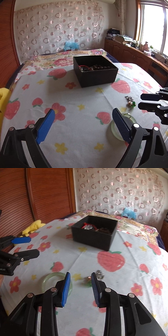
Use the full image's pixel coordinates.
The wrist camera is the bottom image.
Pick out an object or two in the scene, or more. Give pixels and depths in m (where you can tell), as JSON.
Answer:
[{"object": "bangle", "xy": [52, 277]}, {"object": "trinket", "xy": [100, 275], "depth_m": 0.172}, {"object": "wooden headboard", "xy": [16, 193]}, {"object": "red bracelet", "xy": [93, 226]}]

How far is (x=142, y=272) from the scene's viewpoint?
0.543 feet

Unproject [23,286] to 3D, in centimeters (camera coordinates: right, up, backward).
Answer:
(-15.6, -8.9, -14.9)

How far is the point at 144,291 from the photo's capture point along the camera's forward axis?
0.424 feet

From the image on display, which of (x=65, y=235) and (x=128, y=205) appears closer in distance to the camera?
(x=65, y=235)

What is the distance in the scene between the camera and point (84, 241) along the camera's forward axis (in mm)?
249

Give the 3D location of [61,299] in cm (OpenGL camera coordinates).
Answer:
(-2.2, -4.6, -6.5)

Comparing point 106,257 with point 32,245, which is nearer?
point 106,257

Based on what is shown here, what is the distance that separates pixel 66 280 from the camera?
3.77 inches

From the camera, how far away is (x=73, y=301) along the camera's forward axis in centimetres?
13.2

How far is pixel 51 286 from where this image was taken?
156 mm

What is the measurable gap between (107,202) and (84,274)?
2063 millimetres

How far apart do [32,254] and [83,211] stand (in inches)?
56.40

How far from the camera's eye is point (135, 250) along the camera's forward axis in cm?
22.8

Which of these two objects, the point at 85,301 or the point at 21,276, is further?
the point at 21,276

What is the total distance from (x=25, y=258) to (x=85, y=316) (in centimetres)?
14.9

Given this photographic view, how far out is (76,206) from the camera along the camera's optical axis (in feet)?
6.953

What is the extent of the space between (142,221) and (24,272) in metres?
2.197
